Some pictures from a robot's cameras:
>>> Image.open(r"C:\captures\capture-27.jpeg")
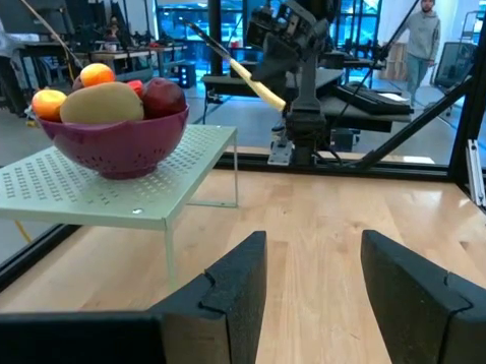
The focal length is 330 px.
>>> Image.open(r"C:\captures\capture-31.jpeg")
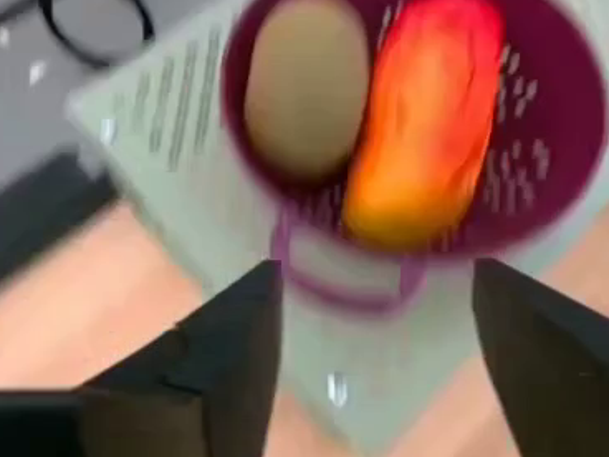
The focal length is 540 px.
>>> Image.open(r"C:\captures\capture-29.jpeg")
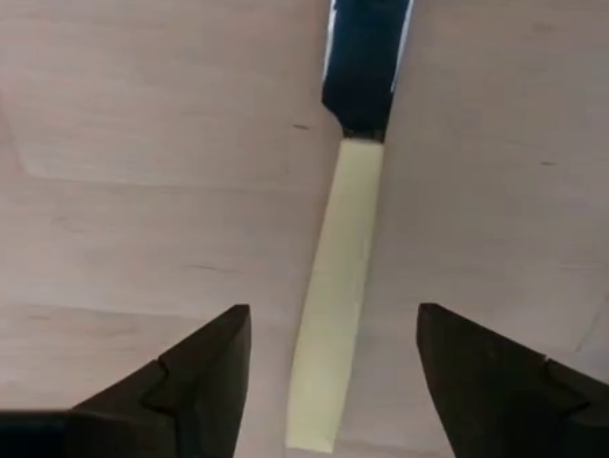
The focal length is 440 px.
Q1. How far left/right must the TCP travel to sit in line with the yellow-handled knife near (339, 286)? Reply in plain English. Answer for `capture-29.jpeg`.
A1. The left-right offset of the yellow-handled knife near (339, 286) with respect to the end effector is 4 mm to the right.

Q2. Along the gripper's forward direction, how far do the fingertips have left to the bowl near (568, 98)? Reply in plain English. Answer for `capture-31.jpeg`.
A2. The forward offset of the bowl near (568, 98) from the gripper's fingertips along the approach axis is 124 mm.

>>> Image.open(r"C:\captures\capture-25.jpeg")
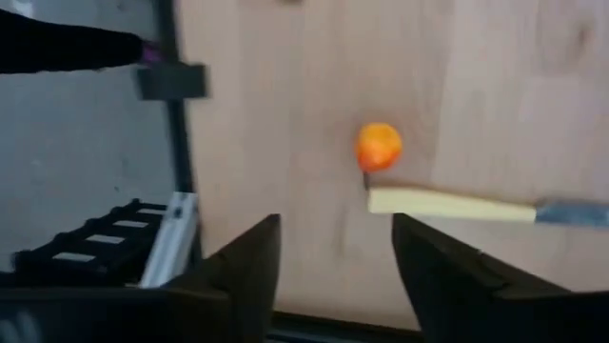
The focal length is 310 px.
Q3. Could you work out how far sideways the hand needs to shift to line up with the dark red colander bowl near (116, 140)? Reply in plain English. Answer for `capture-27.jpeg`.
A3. The lateral move that lines the hand up with the dark red colander bowl near (116, 140) is 163 mm to the left.

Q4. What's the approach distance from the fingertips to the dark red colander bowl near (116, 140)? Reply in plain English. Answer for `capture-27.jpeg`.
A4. The along-axis distance from the fingertips to the dark red colander bowl near (116, 140) works out to 199 mm.

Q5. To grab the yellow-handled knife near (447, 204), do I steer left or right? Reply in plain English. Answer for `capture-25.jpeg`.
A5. For alignment with the yellow-handled knife near (447, 204), the direction of travel is right.

